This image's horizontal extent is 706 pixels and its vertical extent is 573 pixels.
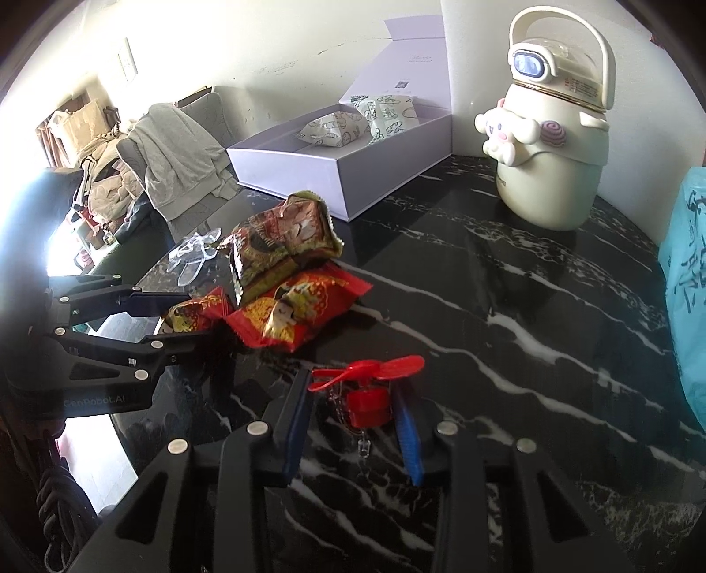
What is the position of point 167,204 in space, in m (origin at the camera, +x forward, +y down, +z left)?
(0.643, -0.306, 0.553)

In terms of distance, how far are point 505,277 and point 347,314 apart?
111 millimetres

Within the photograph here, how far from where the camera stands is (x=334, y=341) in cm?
15.6

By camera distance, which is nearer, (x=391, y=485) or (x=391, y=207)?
(x=391, y=485)

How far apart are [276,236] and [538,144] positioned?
19.4 cm

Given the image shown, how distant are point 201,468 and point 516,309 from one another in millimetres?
177

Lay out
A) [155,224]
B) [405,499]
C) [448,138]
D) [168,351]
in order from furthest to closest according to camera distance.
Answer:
1. [155,224]
2. [448,138]
3. [168,351]
4. [405,499]

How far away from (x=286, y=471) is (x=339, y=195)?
199 millimetres

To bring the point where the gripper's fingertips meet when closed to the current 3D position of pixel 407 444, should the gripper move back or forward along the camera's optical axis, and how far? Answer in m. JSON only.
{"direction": "back", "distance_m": 0.051}

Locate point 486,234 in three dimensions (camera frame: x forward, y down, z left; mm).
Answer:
(192, -57, -109)

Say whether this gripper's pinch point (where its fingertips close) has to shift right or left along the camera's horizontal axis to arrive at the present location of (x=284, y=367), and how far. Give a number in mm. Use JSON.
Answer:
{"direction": "left", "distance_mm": 39}

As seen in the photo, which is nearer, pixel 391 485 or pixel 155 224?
pixel 391 485

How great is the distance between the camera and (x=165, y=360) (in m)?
0.119

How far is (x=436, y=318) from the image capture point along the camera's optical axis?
154mm

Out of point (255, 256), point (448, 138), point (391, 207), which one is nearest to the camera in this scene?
point (255, 256)

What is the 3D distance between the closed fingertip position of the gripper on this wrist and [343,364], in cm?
1.8

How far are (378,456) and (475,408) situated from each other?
53 mm

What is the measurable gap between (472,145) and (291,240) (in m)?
0.272

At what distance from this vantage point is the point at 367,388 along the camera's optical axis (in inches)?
4.22

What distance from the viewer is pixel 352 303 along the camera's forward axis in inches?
6.18

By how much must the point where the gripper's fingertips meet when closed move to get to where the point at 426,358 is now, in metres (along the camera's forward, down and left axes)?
(0.011, -0.008, -0.039)

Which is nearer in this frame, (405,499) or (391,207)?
(405,499)

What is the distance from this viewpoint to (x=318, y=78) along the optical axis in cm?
57.7

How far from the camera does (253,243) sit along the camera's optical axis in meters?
0.165

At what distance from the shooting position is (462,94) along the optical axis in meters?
0.228

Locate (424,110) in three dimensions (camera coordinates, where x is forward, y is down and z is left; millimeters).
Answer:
(292, -267, -101)

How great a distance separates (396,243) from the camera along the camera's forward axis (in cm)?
20.0
